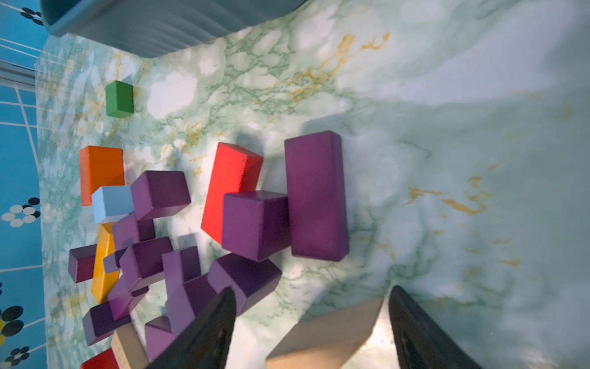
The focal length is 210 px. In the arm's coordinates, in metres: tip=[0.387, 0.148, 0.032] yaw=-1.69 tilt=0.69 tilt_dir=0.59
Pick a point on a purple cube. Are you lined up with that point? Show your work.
Purple cube: pixel (160, 195)
Where the gripper would land if it went straight down: (327, 278)
Offset right in the picture ≈ -0.128 m
Offset up in the picture ≈ 0.041 m
Picture right, in the arm's axes = (cos(yaw), sin(yaw)) = (cos(-1.69), sin(-1.69)) = (-0.119, -0.993)
Picture up, in the arm's axes = (-sin(yaw), cos(yaw)) = (0.993, -0.119)
Move = offset right · picture right + offset up · picture up = -0.128 · (-0.119, -0.993) + 0.041 · (0.993, -0.119) = (0.056, 0.122) m
New position = tip + move = (0.387, 0.148) + (0.056, 0.122) = (0.443, 0.270) m
Distance to move = √(0.056² + 0.122²) = 0.134 m
Lined up (within 0.02 m)? 0.134 ≥ 0.02, so no
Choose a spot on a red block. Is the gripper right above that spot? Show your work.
Red block: pixel (236, 164)
Where the gripper would land if it went straight down: (327, 278)
Offset right in the picture ≈ -0.054 m
Offset up in the picture ≈ 0.061 m
Picture right, in the arm's axes = (cos(yaw), sin(yaw)) = (cos(-1.69), sin(-1.69)) = (-0.119, -0.993)
Picture up, in the arm's axes = (-sin(yaw), cos(yaw)) = (0.993, -0.119)
Move = offset right · picture right + offset up · picture up = -0.054 · (-0.119, -0.993) + 0.061 · (0.993, -0.119) = (0.067, 0.046) m
New position = tip + move = (0.387, 0.148) + (0.067, 0.046) = (0.454, 0.194) m
Distance to move = √(0.067² + 0.046²) = 0.081 m
Lined up (within 0.02 m)? 0.081 ≥ 0.02, so no
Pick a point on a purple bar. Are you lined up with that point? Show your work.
Purple bar: pixel (80, 263)
Where the gripper would land if it went straight down: (327, 278)
Offset right in the picture ≈ -0.306 m
Offset up in the picture ≈ -0.037 m (as if seen from straight overhead; perspective puts the point's pixel above the landing spot)
Picture right, in the arm's axes = (cos(yaw), sin(yaw)) = (cos(-1.69), sin(-1.69)) = (-0.119, -0.993)
Picture up, in the arm's axes = (-sin(yaw), cos(yaw)) = (0.993, -0.119)
Move = offset right · picture right + offset up · picture up = -0.306 · (-0.119, -0.993) + (-0.037) · (0.993, -0.119) = (0.000, 0.308) m
New position = tip + move = (0.387, 0.148) + (0.000, 0.308) = (0.387, 0.456) m
Distance to move = √(0.000² + 0.308²) = 0.308 m
Lined up (within 0.02 m)? 0.308 ≥ 0.02, so no
